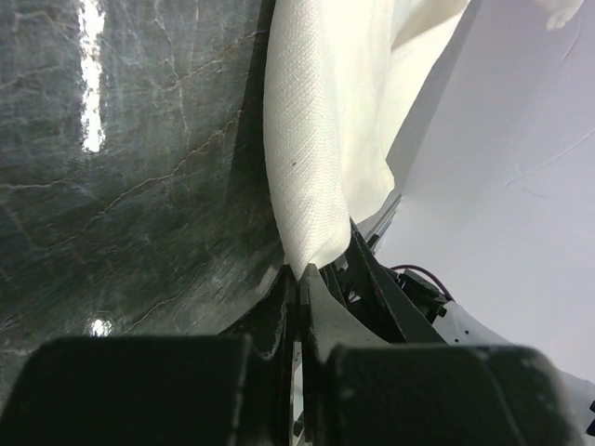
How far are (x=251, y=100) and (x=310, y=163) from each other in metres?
0.029

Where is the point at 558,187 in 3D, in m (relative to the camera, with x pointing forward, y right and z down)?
(0.673, 0.477, -0.070)

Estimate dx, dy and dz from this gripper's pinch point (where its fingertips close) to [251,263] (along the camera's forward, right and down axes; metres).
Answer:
(0.041, -0.025, 0.002)

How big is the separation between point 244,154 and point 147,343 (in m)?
0.110

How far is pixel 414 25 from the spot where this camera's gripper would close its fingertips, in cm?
20.0

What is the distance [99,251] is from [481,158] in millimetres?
752

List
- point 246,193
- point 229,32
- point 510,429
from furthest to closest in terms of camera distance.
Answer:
point 246,193 > point 229,32 > point 510,429

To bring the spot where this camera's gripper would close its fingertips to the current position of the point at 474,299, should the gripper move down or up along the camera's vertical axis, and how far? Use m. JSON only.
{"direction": "down", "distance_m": 0.152}

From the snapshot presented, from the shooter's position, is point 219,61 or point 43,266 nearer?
point 43,266

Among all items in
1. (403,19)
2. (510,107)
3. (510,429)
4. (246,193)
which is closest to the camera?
(510,429)

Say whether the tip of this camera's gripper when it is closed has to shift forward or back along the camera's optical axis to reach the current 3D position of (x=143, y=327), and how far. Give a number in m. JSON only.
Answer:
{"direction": "back", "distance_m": 0.024}

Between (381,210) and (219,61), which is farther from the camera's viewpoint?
(381,210)

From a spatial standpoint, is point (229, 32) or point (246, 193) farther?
point (246, 193)

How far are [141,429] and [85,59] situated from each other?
0.223 ft

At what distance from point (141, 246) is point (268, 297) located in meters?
0.040

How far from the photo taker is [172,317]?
5.53 inches

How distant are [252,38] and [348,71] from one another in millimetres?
77

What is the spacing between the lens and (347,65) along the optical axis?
0.172 m

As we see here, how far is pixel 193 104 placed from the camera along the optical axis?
0.100 m

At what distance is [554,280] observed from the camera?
725 mm

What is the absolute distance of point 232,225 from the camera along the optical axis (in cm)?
15.3

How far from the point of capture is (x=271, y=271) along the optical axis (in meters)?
0.226

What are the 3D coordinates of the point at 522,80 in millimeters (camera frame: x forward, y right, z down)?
(641, 390, -257)

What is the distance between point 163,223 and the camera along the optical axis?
110 mm

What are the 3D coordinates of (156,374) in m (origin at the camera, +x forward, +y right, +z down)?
(0.032, -0.013, 0.013)

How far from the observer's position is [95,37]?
0.068 meters

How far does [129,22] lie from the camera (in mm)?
73
